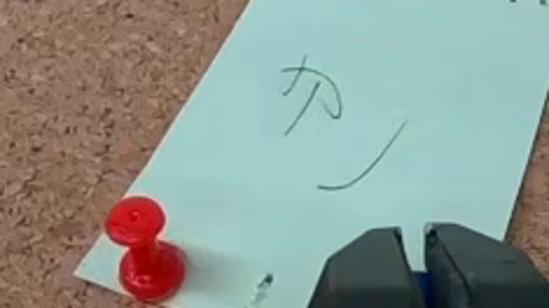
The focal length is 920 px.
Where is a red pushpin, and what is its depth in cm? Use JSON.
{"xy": [141, 250], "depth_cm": 11.0}
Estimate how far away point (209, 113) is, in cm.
13.6
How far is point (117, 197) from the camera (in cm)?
12.6
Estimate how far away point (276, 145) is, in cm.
13.2
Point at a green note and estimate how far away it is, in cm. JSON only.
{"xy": [360, 127], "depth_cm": 13.4}
